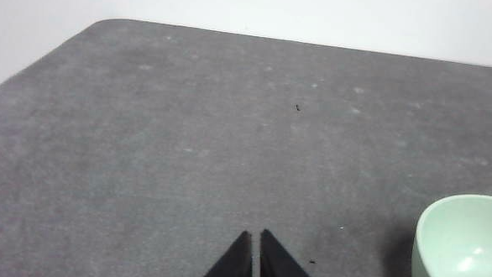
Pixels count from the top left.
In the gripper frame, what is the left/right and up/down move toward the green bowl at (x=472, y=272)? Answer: 6.1 in to the right and 4.3 in down
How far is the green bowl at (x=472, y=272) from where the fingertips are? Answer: 8.9 in
